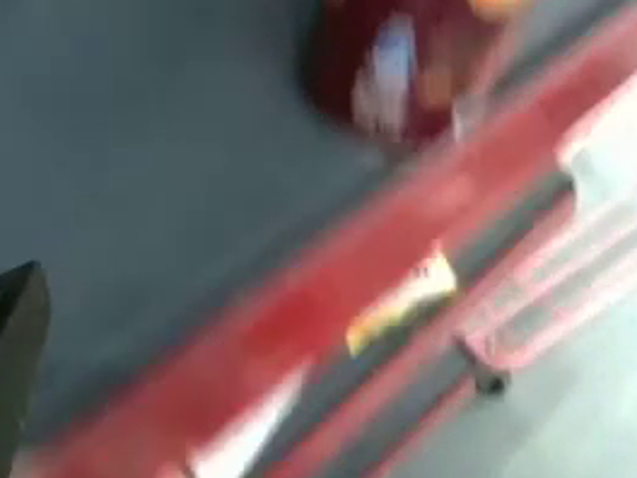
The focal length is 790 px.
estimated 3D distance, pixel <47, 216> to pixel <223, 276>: 56 mm
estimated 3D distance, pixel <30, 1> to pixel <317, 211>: 127 mm
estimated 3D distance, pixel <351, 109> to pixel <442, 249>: 67 mm
